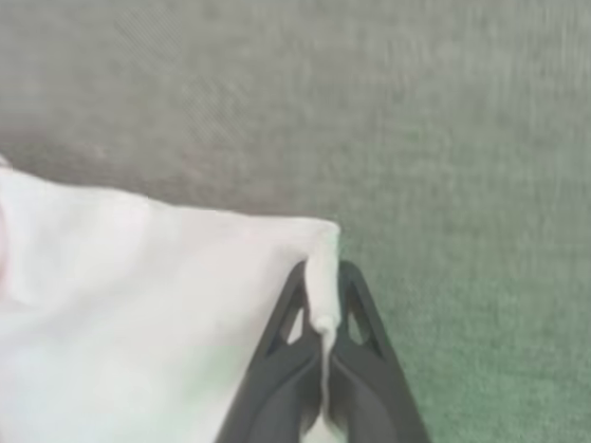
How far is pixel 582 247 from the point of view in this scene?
112 mm

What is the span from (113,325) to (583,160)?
10.9 cm

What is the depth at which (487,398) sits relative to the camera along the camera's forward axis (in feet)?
0.38

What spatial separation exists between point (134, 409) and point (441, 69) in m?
0.10

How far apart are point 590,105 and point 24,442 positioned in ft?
0.48

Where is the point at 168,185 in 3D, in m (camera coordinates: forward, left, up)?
(0.125, 0.030, 0.009)

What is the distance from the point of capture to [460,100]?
0.12 meters

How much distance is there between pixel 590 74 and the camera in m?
0.11

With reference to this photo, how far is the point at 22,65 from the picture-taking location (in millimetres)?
131

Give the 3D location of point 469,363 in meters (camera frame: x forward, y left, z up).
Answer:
(0.116, -0.039, -0.031)

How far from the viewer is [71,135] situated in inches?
5.06

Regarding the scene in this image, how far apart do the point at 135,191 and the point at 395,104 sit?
6.5 centimetres

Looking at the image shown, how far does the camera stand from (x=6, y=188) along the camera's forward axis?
0.384 feet

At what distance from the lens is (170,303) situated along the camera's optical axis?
11.3 cm

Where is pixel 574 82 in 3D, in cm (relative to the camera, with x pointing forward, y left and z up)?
(11.2, -6.3, 3.1)

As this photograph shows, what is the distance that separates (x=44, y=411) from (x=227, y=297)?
1.96 inches

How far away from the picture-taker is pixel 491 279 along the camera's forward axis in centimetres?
11.5

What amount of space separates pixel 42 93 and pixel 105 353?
2.57 inches
